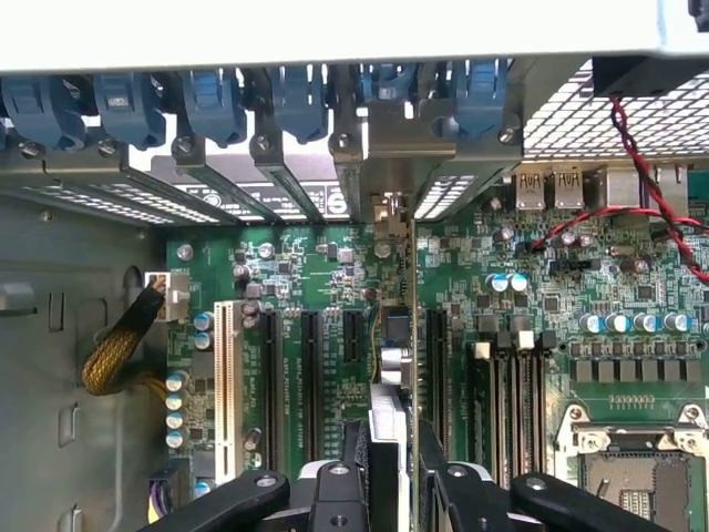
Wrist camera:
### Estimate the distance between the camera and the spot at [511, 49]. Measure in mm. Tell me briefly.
Depth: 68 millimeters.

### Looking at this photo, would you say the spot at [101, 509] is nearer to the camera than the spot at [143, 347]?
yes

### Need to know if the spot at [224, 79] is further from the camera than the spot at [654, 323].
no

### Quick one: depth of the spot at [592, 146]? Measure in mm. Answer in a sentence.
I'd estimate 169 millimeters.

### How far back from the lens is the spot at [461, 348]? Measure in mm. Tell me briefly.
217 millimeters or so.

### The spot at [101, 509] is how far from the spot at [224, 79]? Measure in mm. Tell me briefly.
roughly 180 millimeters

